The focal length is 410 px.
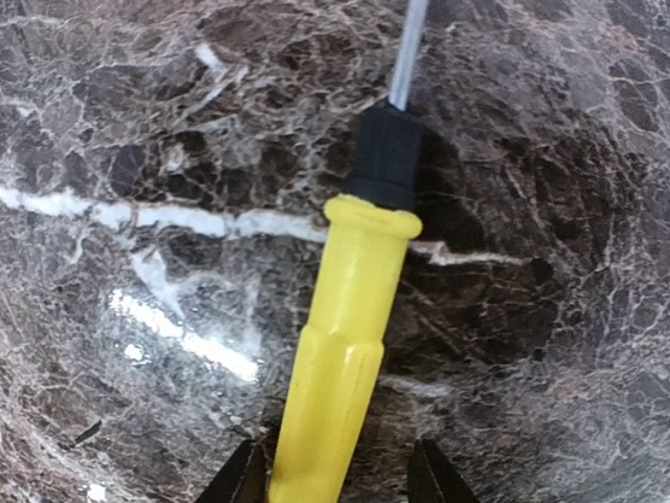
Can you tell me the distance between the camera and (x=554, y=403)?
91mm

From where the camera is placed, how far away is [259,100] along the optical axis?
8.9 centimetres

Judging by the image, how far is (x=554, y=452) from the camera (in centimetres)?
9.3

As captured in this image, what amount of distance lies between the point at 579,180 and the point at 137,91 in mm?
110

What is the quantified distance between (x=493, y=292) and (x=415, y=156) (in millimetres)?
36

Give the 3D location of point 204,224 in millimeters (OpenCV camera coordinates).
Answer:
(-31, -6, 93)

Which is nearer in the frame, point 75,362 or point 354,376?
point 354,376

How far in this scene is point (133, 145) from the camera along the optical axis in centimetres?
9.3

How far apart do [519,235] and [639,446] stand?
79 mm

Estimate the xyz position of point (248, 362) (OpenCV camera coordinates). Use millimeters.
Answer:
(-21, 27, 96)

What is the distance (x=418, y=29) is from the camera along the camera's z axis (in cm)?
8.5

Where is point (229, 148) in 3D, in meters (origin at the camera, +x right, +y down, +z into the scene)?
(-0.024, -0.024, 0.091)

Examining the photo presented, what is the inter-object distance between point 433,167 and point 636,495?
12.3cm

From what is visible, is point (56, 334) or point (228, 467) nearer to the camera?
point (228, 467)

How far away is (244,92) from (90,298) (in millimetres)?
67

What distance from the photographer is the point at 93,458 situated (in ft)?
0.343

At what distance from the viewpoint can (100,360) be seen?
100 mm

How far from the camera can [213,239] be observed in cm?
9.4

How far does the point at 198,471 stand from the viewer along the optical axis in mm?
101

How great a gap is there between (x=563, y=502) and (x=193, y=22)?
167 millimetres
